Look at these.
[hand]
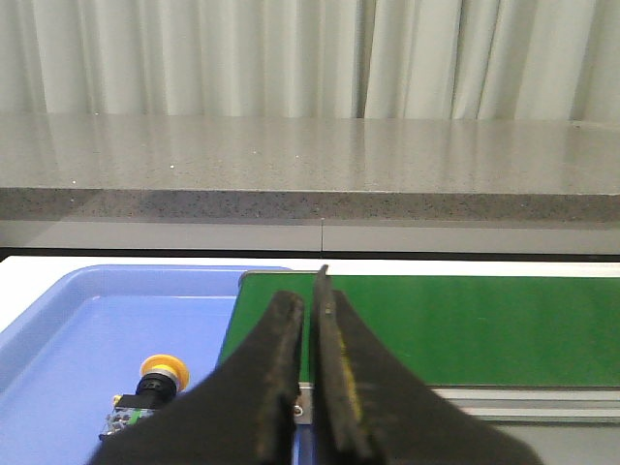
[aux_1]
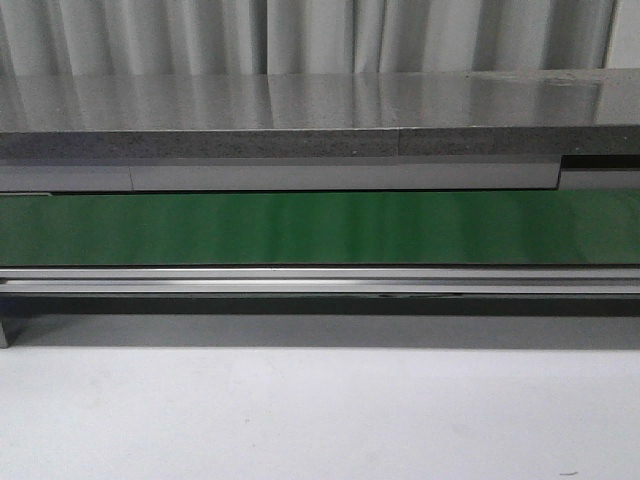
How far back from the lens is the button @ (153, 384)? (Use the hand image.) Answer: Approx. 13.8 inches
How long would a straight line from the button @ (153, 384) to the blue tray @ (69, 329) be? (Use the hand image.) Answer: Approx. 6.5 inches
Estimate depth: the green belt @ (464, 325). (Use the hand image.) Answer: Approx. 14.2 inches
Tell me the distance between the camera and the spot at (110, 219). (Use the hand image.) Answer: Approx. 24.0 inches
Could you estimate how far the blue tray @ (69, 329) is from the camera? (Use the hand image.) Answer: Approx. 18.3 inches
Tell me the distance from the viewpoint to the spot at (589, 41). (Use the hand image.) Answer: Approx. 44.6 inches
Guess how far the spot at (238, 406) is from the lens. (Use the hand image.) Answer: Approx. 2.6 inches
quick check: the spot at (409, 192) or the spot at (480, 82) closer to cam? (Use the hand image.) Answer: The spot at (409, 192)
